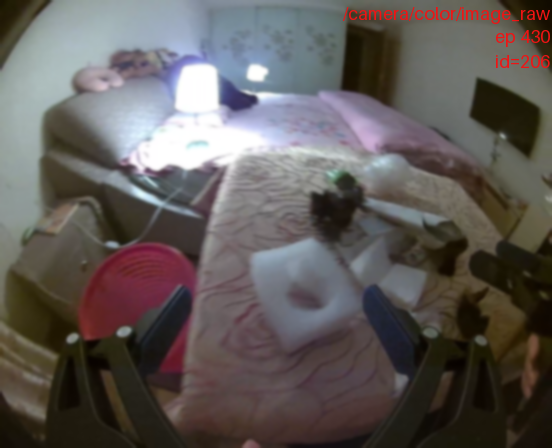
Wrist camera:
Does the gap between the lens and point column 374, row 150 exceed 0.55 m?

Yes.

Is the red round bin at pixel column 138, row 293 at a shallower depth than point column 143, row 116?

Yes.

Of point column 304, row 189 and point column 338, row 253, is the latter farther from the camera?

No.

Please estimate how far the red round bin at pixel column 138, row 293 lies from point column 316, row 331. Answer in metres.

0.344 m.

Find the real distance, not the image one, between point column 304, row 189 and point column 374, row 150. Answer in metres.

0.631 m.

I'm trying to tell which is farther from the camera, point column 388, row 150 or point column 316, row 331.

Point column 388, row 150.

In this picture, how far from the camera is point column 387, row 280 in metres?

0.193 m.

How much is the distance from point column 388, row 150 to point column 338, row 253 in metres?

0.713 m.

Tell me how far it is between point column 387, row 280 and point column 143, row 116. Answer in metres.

1.224 m.

